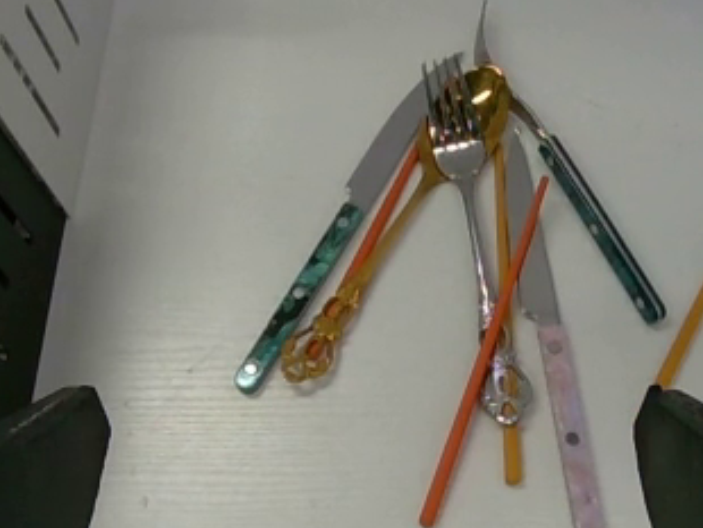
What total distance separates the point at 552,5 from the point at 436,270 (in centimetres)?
18.8

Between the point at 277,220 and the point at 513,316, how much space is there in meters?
0.14

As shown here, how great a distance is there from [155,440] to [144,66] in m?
0.23

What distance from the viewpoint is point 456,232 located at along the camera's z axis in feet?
1.55

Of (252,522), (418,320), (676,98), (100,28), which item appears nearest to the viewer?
(252,522)

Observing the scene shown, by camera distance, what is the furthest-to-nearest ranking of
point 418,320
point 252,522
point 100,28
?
point 100,28
point 418,320
point 252,522

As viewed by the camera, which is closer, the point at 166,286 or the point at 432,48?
the point at 166,286

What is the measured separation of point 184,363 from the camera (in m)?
0.45

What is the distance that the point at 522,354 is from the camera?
0.44 metres

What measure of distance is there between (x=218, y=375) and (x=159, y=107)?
17.0cm

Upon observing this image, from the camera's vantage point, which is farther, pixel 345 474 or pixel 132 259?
pixel 132 259

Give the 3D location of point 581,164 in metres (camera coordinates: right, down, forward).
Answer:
(0.125, -0.054, 0.484)

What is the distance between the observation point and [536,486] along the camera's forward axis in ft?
1.35

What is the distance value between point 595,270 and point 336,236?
0.440 feet

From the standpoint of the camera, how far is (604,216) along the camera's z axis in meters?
0.46

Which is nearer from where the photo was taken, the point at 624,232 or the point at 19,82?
the point at 19,82

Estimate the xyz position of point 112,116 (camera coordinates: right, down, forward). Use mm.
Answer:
(-139, -85, 521)

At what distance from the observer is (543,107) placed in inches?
19.73

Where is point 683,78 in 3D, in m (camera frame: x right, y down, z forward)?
(0.188, -0.105, 0.503)

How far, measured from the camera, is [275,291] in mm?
464

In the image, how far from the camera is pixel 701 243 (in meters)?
0.46

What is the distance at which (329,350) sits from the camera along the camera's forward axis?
443 mm

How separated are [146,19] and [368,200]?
19.2 cm
